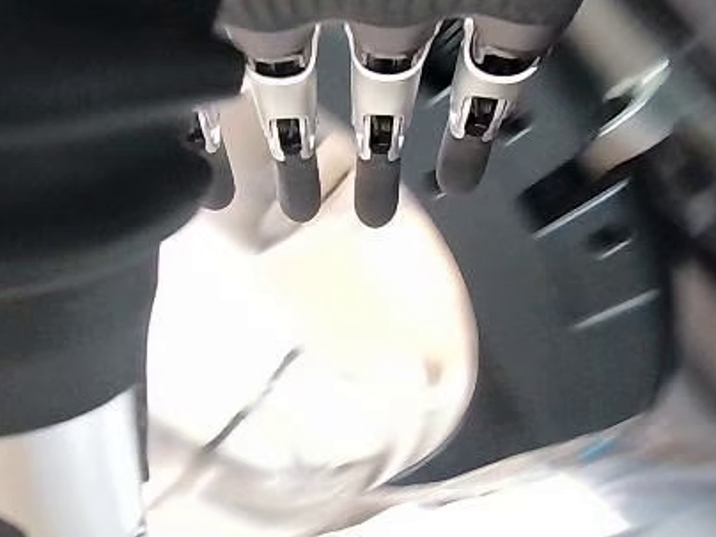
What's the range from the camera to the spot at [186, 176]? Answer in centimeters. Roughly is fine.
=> 6 centimeters
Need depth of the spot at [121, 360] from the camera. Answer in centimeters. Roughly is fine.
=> 6 centimeters
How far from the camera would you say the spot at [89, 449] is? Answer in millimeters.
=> 66 millimeters
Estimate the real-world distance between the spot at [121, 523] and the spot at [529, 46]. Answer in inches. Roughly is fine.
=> 4 inches
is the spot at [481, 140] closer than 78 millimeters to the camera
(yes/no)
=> No
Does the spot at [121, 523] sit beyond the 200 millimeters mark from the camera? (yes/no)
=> No
